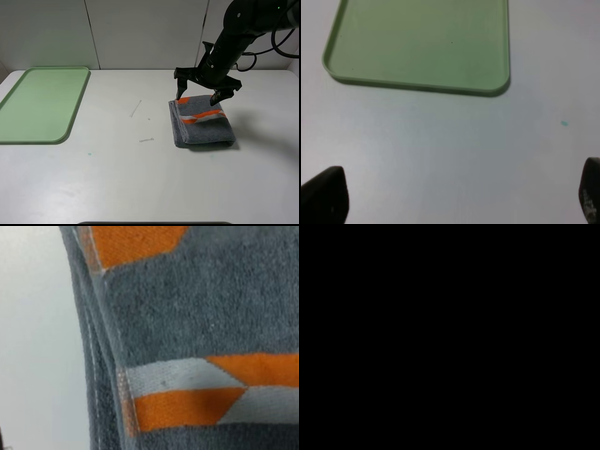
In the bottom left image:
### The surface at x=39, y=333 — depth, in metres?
Looking through the camera, the surface at x=39, y=333 is about 0.211 m away.

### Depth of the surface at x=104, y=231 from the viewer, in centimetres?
The surface at x=104, y=231 is at a depth of 17.6 cm.

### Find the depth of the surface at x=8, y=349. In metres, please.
The camera sees the surface at x=8, y=349 at a depth of 0.217 m.

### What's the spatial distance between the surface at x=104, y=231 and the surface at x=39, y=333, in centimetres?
The actual distance between the surface at x=104, y=231 and the surface at x=39, y=333 is close to 6.4 cm.

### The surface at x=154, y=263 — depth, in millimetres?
The z-distance from the camera to the surface at x=154, y=263 is 173 mm.

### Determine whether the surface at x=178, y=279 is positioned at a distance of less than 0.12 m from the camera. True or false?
false

